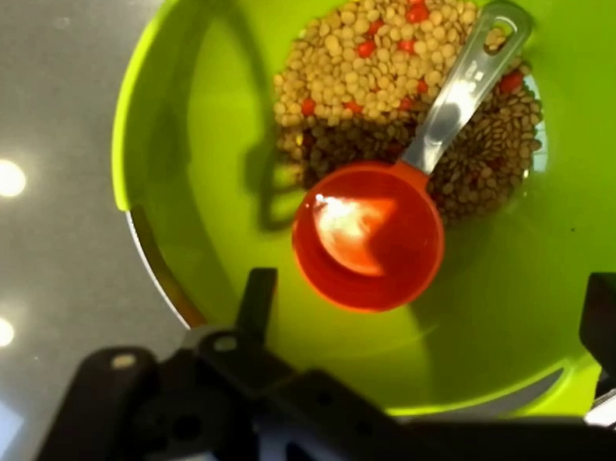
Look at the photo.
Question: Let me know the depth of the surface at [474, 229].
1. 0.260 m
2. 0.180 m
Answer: 1. 0.260 m

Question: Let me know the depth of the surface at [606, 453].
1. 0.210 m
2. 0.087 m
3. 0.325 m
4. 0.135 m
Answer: 2. 0.087 m

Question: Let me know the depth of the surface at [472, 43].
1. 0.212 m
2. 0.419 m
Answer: 1. 0.212 m

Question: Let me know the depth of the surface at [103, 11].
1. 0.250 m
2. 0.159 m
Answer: 1. 0.250 m

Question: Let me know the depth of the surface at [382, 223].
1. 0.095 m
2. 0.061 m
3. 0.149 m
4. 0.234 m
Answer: 4. 0.234 m

